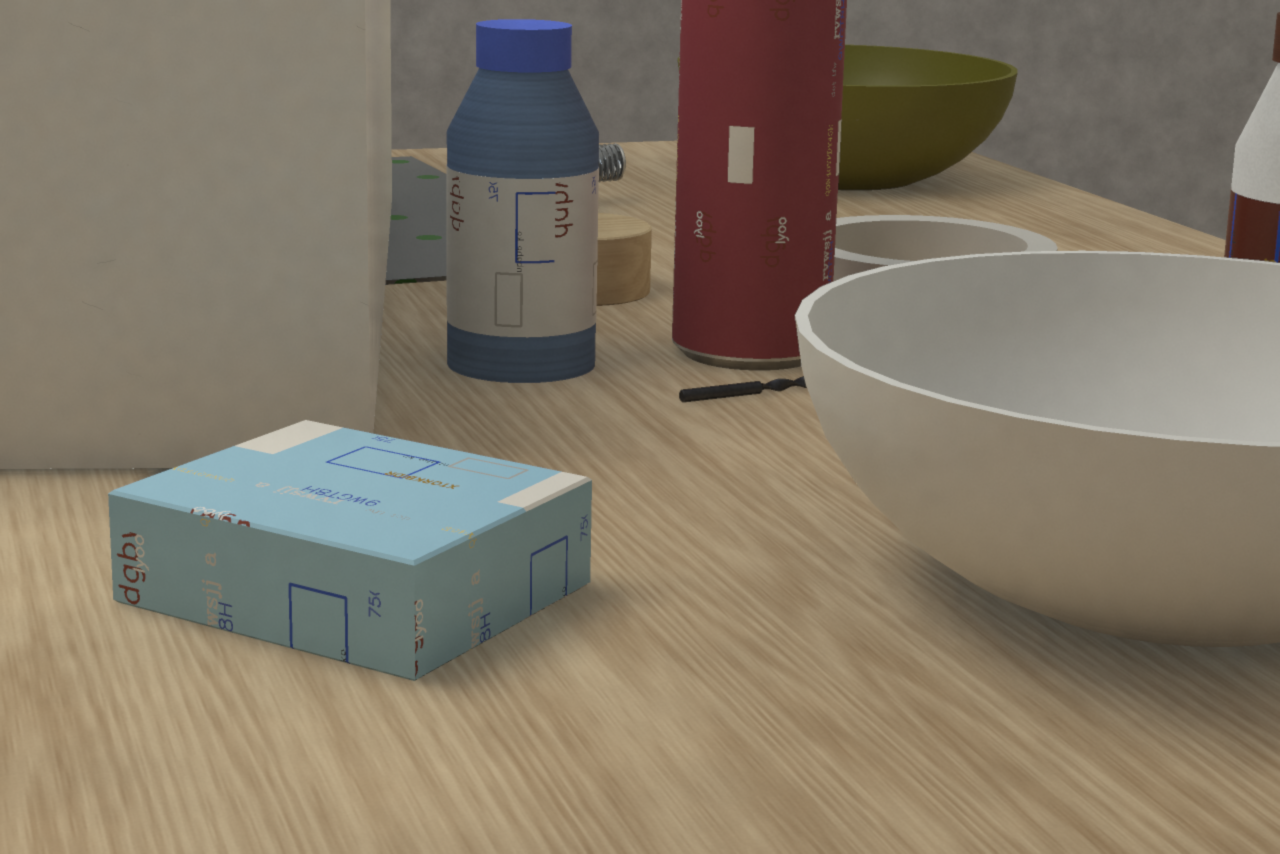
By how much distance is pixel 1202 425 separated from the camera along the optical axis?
0.59 metres

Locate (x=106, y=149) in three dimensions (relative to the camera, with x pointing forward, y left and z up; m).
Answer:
(0.573, 0.139, 0.072)

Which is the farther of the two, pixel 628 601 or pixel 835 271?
pixel 835 271

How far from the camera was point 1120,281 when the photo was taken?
0.60m

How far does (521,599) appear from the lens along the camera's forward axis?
0.50 metres

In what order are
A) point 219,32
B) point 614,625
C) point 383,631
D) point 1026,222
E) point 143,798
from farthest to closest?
point 1026,222
point 219,32
point 614,625
point 383,631
point 143,798

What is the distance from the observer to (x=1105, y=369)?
0.60 meters

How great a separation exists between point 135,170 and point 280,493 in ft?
0.40

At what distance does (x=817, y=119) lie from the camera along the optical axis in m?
0.70

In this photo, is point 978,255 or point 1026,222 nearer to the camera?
point 978,255

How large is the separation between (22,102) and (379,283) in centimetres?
17.6

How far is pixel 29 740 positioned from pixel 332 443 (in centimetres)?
12.7

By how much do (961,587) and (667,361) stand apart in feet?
0.72

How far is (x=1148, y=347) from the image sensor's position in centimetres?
60.2

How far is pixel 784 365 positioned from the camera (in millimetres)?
719

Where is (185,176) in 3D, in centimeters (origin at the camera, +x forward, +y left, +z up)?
(57.7, 11.9, 6.6)

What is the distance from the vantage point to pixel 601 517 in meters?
0.57

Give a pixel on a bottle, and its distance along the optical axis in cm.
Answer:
(522,211), 68.2 cm
